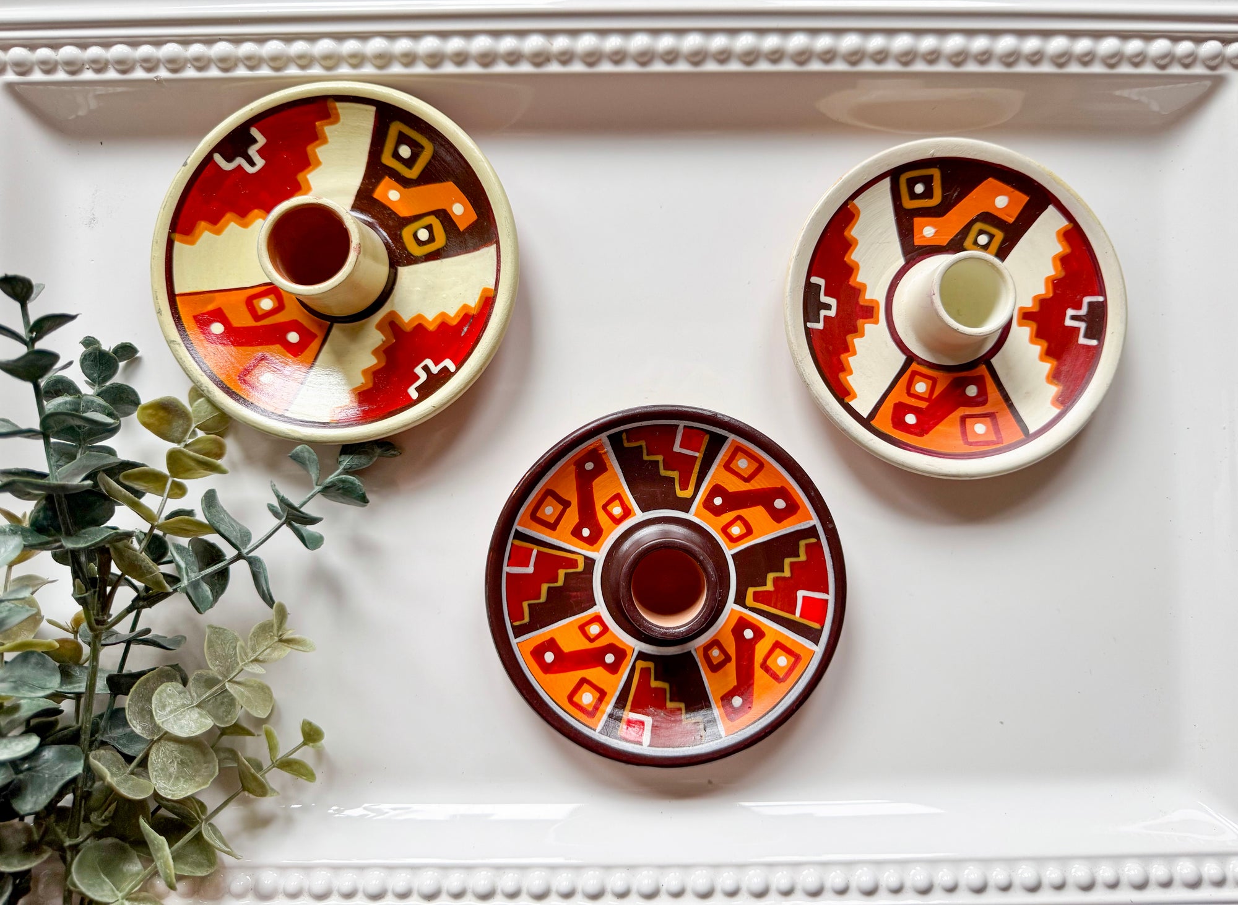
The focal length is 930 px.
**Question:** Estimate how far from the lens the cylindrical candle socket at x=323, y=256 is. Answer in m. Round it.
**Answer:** approx. 0.27 meters

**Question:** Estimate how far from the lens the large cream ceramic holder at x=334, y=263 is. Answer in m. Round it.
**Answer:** approx. 0.27 meters

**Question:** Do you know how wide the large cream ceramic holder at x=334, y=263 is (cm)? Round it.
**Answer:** approx. 10 centimeters

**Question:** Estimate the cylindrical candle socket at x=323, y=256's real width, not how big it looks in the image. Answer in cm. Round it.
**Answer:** approx. 3 centimeters

